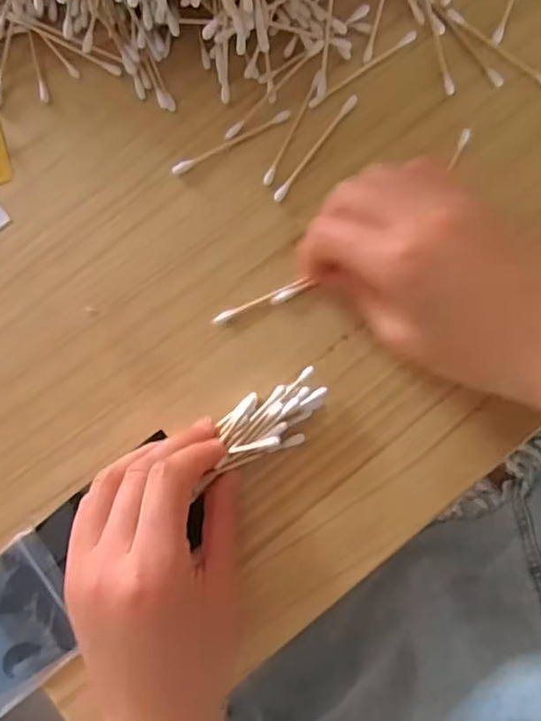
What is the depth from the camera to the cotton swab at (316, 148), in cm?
32.4
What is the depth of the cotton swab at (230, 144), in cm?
32.8
